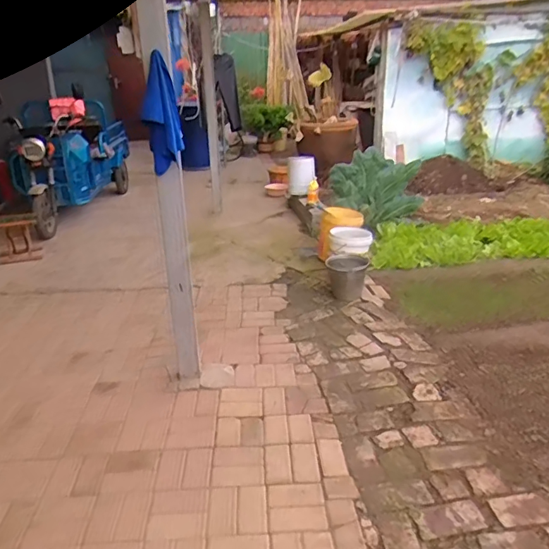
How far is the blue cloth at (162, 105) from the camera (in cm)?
173.5
